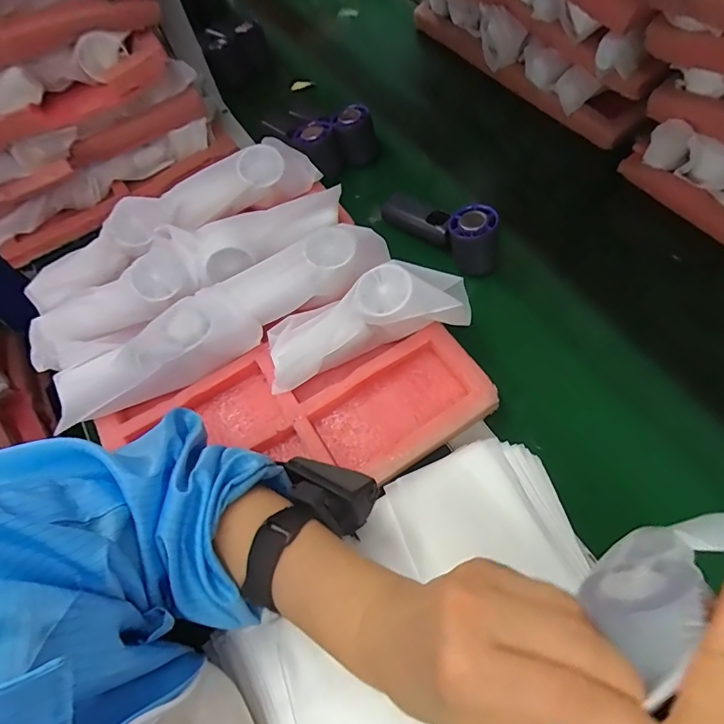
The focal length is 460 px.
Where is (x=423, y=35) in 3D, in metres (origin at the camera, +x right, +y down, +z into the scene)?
(0.114, -0.593, 0.826)

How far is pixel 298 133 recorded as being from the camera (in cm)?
61.6

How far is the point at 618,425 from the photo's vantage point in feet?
2.288

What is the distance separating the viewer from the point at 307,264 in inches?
18.26

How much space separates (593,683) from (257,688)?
264mm

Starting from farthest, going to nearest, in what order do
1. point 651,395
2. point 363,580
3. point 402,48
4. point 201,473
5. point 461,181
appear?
point 402,48
point 461,181
point 651,395
point 201,473
point 363,580

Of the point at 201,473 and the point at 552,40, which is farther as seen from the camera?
the point at 552,40

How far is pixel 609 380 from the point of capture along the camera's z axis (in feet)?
2.307

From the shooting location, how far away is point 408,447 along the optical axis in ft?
1.309

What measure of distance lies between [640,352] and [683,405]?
0.096m

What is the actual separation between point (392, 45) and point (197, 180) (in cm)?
97.0

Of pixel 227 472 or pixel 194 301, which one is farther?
pixel 194 301

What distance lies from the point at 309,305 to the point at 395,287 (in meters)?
0.104

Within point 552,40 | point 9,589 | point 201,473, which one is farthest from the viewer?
point 552,40

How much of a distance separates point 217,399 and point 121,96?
38.4 centimetres

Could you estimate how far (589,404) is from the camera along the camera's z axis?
71.9 cm

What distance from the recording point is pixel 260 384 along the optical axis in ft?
1.537

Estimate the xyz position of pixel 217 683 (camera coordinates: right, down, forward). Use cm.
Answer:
(-9.6, 21.4, 31.5)

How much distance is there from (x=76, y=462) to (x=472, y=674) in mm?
278

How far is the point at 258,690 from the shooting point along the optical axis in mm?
341

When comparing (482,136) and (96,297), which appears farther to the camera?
(482,136)

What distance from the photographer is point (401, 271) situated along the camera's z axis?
1.392ft

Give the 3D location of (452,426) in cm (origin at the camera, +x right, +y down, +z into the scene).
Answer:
(8.0, 5.7, 40.4)
